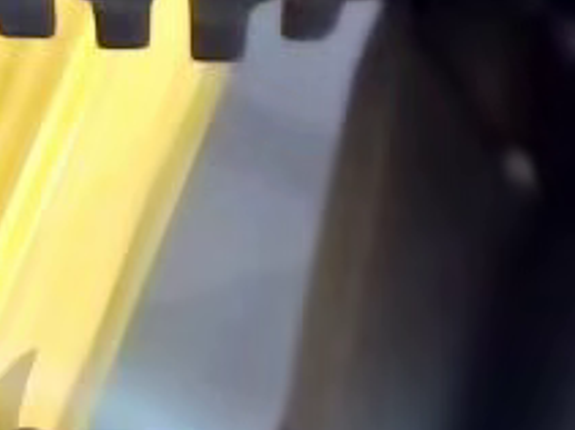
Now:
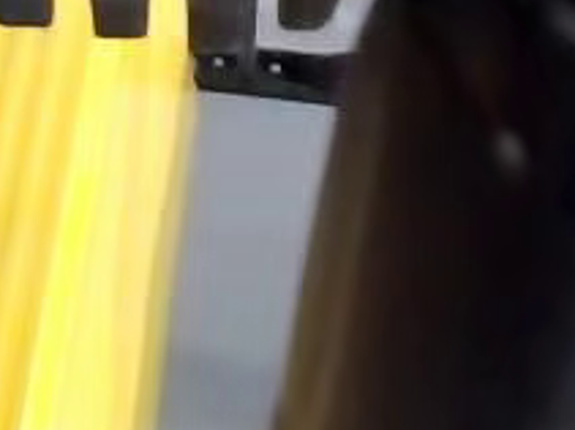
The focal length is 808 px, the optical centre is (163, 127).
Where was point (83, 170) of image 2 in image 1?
out of view
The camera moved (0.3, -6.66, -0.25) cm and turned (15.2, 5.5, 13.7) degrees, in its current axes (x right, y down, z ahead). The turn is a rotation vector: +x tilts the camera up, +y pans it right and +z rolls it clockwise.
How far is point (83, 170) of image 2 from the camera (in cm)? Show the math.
Match in image 1: out of view, so can't triangulate
Estimated depth: about 28.3 cm
